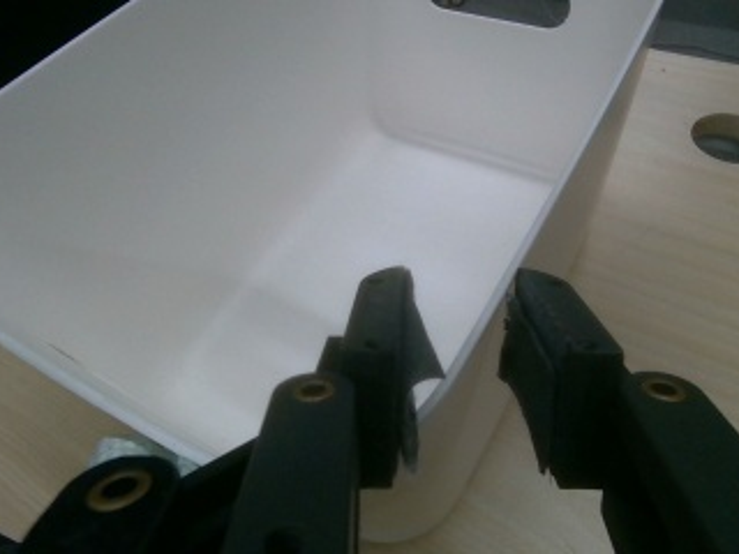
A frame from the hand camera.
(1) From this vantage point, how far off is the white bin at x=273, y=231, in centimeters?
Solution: 31.1 cm
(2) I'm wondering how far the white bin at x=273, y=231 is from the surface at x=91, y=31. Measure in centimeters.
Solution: 13.4 cm
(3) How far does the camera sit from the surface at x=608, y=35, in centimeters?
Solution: 23.9 cm
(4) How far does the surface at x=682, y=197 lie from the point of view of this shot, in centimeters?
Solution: 28.5 cm
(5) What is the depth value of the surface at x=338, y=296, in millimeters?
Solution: 281 mm
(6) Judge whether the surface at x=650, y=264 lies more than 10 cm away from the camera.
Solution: Yes
